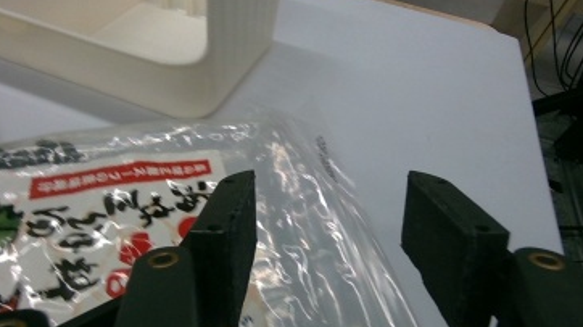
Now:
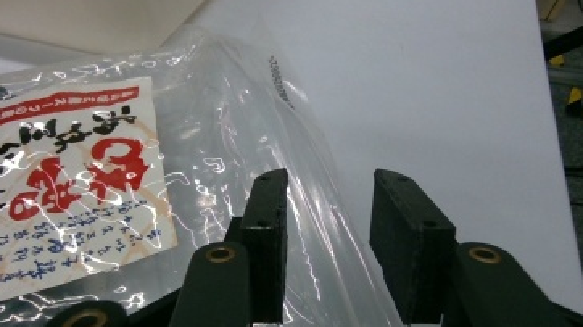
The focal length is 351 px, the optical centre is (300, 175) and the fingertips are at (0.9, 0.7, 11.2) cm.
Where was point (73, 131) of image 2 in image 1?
[154, 204]
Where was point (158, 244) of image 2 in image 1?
out of view
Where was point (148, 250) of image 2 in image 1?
out of view
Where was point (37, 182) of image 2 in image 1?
[129, 258]
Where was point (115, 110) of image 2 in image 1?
[191, 185]
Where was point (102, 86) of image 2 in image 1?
[175, 156]
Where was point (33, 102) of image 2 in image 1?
[112, 168]
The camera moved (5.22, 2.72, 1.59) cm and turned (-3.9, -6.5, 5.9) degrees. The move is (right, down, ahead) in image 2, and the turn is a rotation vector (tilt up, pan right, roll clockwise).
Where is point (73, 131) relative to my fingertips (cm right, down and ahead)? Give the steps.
Match in image 1: (154, 204)
Lens distortion: small
Corrected for the turn = (154, 204) rotated by (3.9, 6.5, -5.9) degrees = (202, 192)
Parallax in x = 202 - 73 = 129 px
Pixels from centre = 202 - 300 = -98 px
Depth = (focal length · move right - pixels from centre · move ahead) / parallax = (351 · 5.22 - (-98) · 1.59) / 129 = (1832.22 - (-155.82)) / 129 = 1988.04 / 129 = 15.4 cm
Right of the camera = (x - centre x) · depth / focal length = (73 - 300) · 15.4 / 351 = -10.0 cm
Down from the camera = (y - centre y) · depth / focal length = (131 - 175) · 15.4 / 351 = -1.9 cm
Offset = (right, down, depth) - fingertips = (-10.0, -1.9, 15.4) - (0.9, 0.7, 11.2) = (-10.9, -2.6, 4.2) cm
Would the fingertips close on that exact spot? no
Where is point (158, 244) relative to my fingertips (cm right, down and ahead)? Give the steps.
Match in image 1: out of view, so can't triangulate
Depth by eye ≈ 12.3 cm
Right of the camera = (x - centre x) · depth / focal length = (158 - 300) · 12.3 / 351 = -5.0 cm
Down from the camera = (y - centre y) · depth / focal length = (244 - 175) · 12.3 / 351 = 2.4 cm
Offset = (right, down, depth) - fingertips = (-5.0, 2.4, 12.3) - (0.9, 0.7, 11.2) = (-5.9, 1.7, 1.1) cm
Would the fingertips close on that exact spot? no
